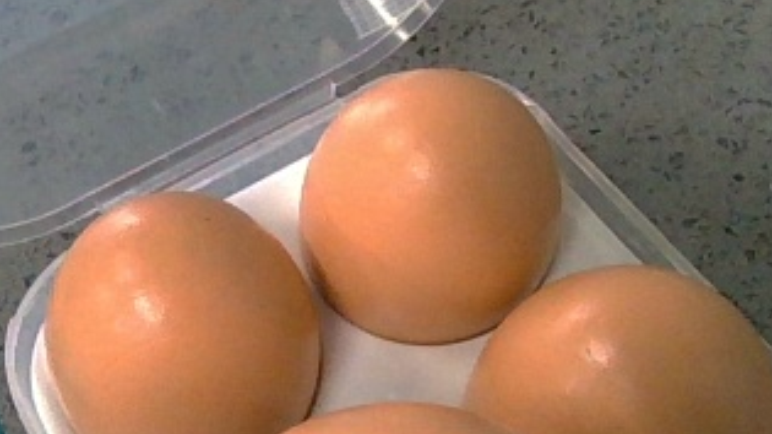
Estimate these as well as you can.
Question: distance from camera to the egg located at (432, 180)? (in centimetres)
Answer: Around 13.8 cm

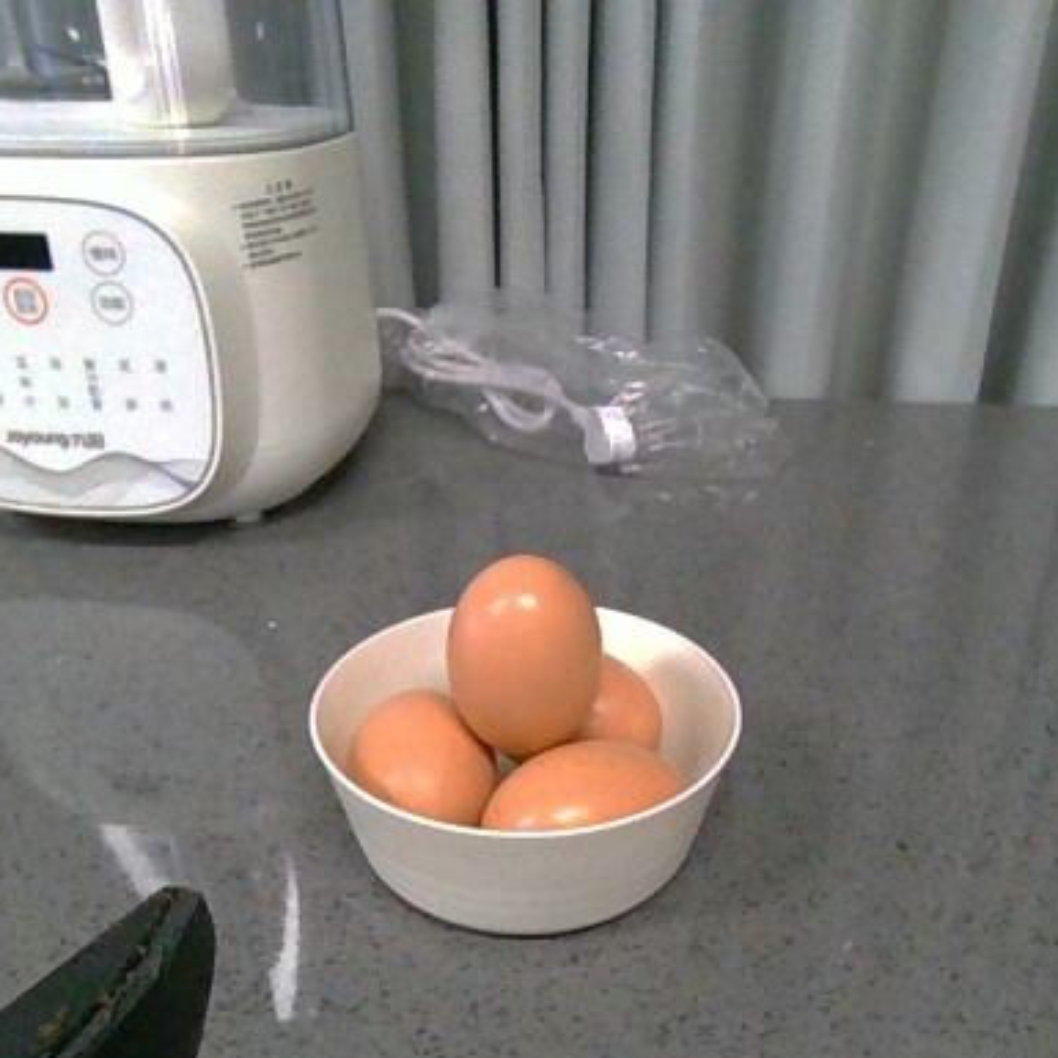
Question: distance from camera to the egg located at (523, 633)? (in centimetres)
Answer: Around 27.9 cm

